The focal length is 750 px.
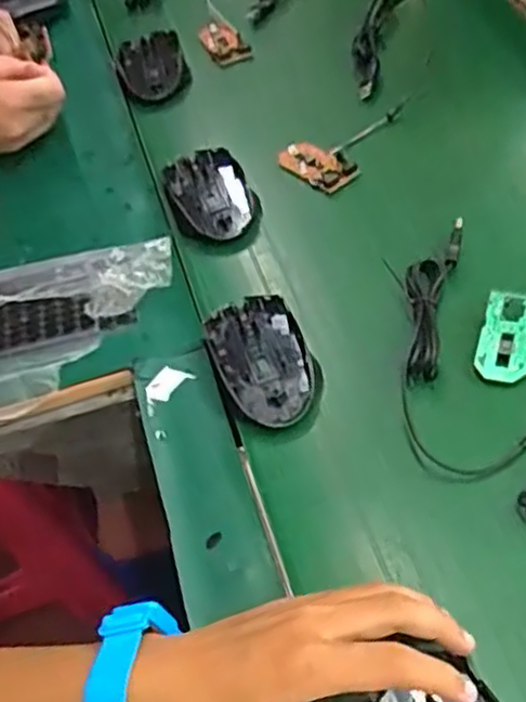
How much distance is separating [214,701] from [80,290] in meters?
0.34

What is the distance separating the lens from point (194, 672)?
0.32 meters

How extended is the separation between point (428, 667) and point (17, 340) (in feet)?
1.22

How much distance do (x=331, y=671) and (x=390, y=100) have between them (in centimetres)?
54.8

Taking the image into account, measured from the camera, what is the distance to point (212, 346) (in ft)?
1.71

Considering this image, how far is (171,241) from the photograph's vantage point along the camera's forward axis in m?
0.60

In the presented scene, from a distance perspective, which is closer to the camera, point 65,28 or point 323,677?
point 323,677

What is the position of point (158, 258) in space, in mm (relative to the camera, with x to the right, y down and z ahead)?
(-75, -66, 583)

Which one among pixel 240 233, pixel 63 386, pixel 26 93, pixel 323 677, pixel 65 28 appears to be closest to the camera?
pixel 323 677

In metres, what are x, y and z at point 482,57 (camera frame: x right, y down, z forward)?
(0.213, -0.279, 0.746)

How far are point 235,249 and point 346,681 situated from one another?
379 millimetres

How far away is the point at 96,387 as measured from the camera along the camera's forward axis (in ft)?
1.73

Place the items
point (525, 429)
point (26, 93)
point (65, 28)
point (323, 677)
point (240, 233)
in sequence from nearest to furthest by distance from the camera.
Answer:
point (323, 677), point (525, 429), point (240, 233), point (26, 93), point (65, 28)

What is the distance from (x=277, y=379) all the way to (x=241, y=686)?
0.23 m

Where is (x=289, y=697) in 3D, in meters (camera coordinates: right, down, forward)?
(0.010, 0.147, 0.301)

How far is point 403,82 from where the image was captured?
0.72 meters

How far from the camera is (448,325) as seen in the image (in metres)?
0.50

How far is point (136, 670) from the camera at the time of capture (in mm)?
330

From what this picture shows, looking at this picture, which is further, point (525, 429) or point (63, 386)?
point (63, 386)

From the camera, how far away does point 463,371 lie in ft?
1.57

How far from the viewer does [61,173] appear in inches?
27.79

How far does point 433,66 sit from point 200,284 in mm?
342

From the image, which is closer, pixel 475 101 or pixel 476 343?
pixel 476 343
